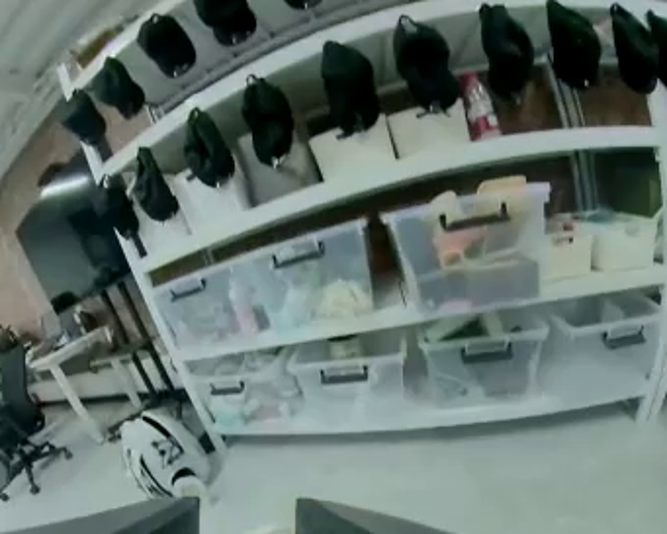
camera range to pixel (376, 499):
33.7 inches.
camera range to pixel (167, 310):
41.4 inches.
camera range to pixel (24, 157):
67.5 inches.
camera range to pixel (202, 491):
34.3 inches.
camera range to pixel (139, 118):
61.4 inches.
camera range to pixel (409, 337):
43.0 inches.
